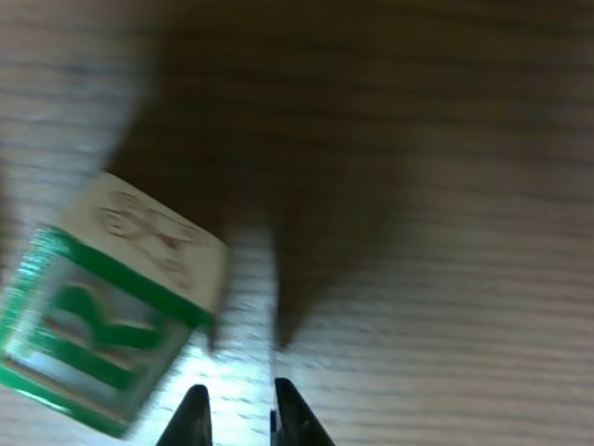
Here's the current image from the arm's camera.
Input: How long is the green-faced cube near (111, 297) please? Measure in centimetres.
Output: 4.1 centimetres
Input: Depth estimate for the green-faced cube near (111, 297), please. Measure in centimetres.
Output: 7.0 centimetres
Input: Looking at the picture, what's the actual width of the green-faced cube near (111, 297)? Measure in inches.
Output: 1.1 inches
